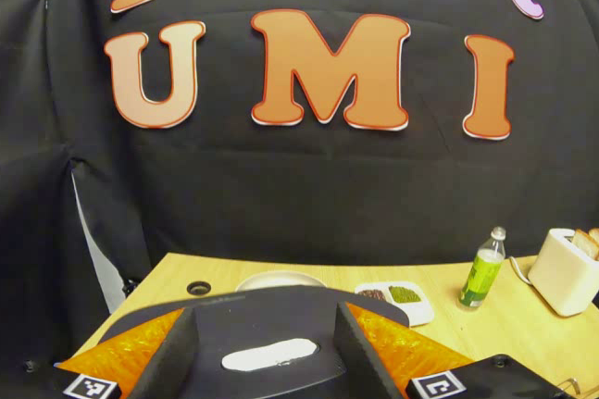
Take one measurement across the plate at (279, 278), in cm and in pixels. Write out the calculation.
True size ≈ 17.0 cm
Opposite edges: (241, 282), (315, 277)
Size in pixels = √((315 − 241)² + (282 − 277)²) = 74 px
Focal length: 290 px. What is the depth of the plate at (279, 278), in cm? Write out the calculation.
Depth = focal length × true size / size in pixels = 290 × 17.0 / 74 = 66.6 cm
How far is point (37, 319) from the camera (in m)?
0.646
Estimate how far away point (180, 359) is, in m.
0.111
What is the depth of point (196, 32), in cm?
63.2
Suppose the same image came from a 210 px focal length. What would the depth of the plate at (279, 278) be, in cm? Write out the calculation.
Depth = focal length × true size / size in pixels = 210 × 17.0 / 74 = 48.2 cm
